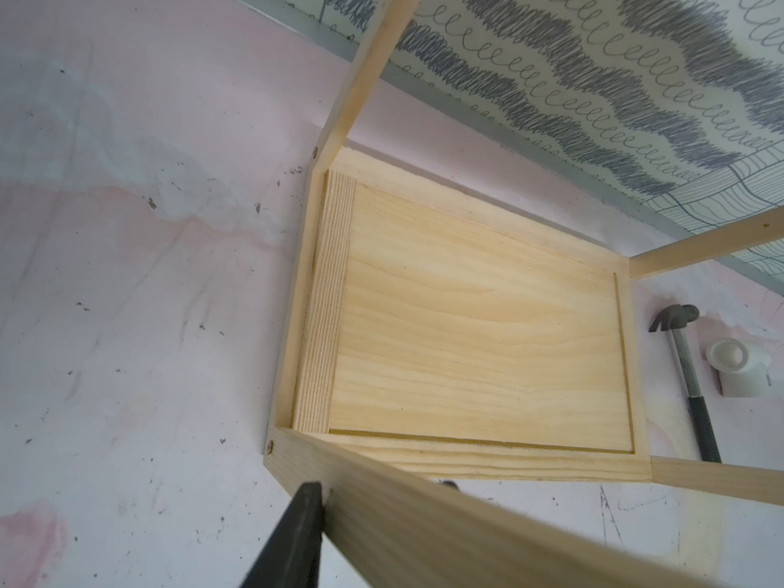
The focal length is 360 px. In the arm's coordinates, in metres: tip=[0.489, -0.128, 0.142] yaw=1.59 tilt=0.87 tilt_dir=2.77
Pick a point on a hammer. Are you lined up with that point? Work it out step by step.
Hammer: pixel (677, 315)
Spot straight below the gripper: (377, 502)
Error right in the picture ~ 0.379 m
Error up in the picture ~ 0.116 m
Picture right, in the arm's axes = (cos(yaw), sin(yaw)) = (cos(1.59), sin(1.59)) = (-0.019, 1.000)
Picture up, in the arm's axes = (-sin(yaw), cos(yaw)) = (-1.000, -0.019)
Move = error right * picture right + error up * picture up = 0.379 * (-0.019, 1.000) + 0.116 * (-1.000, -0.019) = (-0.123, 0.377) m
Target = tip + move = (0.489, -0.128) + (-0.123, 0.377) = (0.366, 0.249) m
Length of the move = sqrt((-0.123)**2 + 0.377**2) = 0.397 m
Lined up (within 0.02 m)? 0.397 >= 0.02, so no
